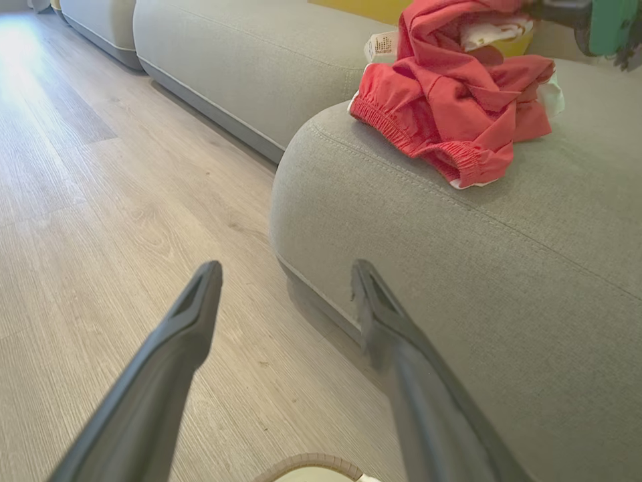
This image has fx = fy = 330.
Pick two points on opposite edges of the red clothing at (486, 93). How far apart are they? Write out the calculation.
Actual size ≈ 20.0 cm
Edge pixels: (398, 36), (548, 133)
Apparent size = √((548 - 398)² + (133 - 36)²) = 179 px
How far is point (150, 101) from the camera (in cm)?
128.1
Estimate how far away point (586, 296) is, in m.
0.258
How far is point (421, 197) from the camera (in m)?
0.335
